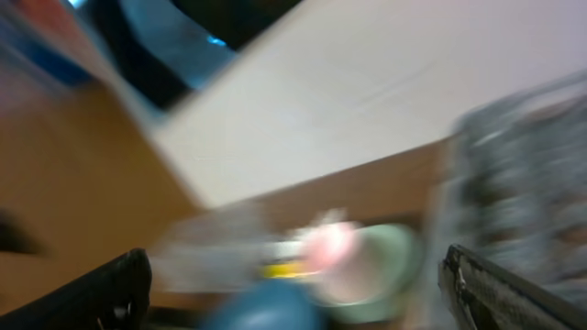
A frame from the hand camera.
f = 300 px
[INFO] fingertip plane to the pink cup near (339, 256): 18.2 centimeters
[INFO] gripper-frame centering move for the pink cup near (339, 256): Right 5.2 centimeters / down 15.6 centimeters
